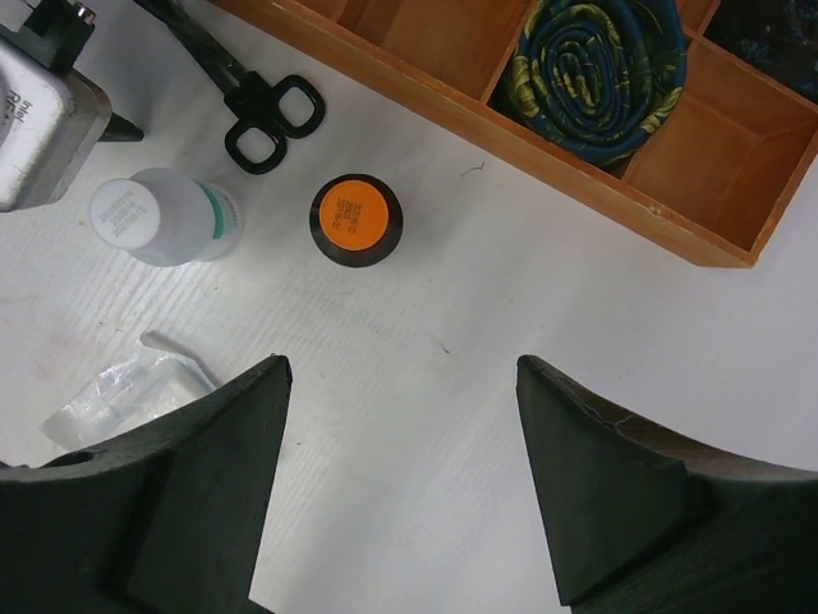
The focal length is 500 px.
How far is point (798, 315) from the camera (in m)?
0.325
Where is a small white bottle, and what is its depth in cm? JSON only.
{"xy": [171, 220], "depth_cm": 20.6}
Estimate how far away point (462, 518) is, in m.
0.324
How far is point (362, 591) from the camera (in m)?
0.325
